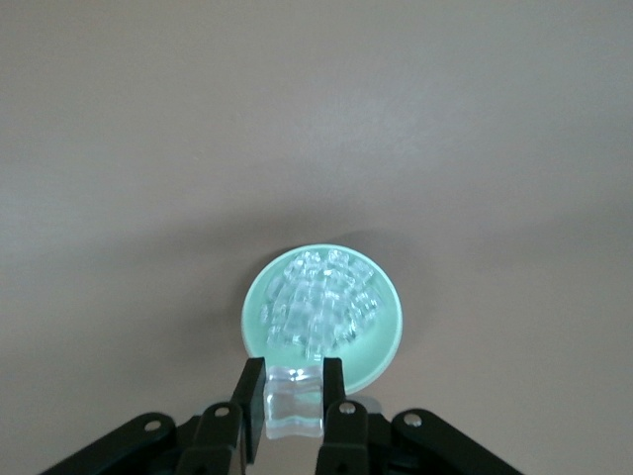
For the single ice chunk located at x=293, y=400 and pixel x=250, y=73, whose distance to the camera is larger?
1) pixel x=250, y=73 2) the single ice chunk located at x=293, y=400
1)
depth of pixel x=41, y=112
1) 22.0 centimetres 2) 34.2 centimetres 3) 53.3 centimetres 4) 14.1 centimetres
2)
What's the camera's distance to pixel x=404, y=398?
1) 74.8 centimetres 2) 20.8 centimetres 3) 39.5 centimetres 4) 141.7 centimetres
3)
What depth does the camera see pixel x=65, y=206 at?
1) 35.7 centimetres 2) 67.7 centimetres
1)
